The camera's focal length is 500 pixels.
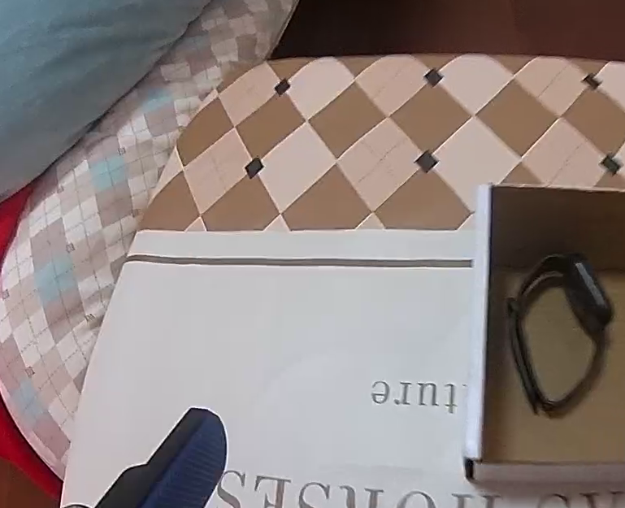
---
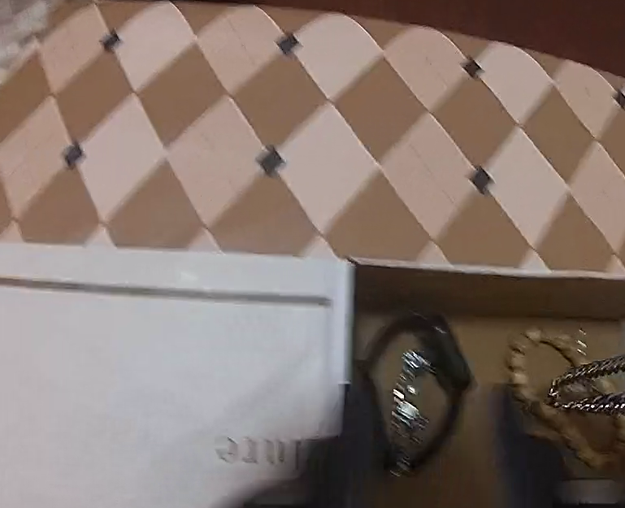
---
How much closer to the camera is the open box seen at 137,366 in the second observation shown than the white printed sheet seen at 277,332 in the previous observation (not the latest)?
1.6 inches.
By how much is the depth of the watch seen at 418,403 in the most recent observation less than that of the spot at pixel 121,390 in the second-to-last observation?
2.1 inches.
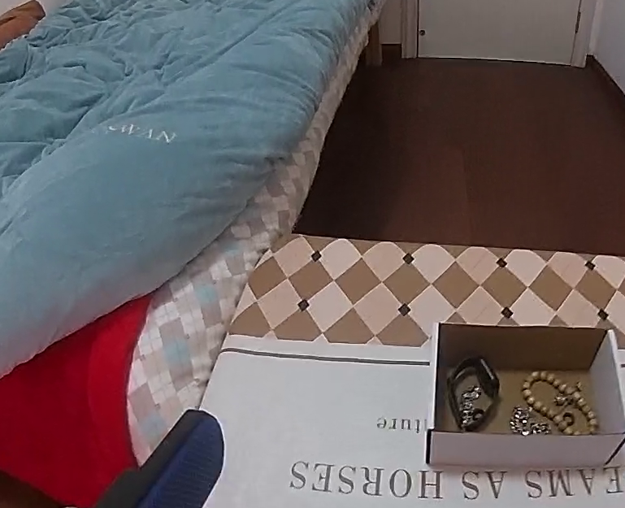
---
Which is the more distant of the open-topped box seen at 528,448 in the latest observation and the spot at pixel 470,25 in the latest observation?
The spot at pixel 470,25 in the latest observation.
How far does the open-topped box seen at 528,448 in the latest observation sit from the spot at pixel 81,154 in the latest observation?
23.4 inches.
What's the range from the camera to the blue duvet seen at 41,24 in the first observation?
12.3 inches.
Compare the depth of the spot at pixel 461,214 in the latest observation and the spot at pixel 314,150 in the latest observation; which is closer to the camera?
The spot at pixel 314,150 in the latest observation.
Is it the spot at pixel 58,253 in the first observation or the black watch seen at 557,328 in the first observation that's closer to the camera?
The black watch seen at 557,328 in the first observation.
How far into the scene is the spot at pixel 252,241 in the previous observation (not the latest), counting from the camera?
10.2 inches.
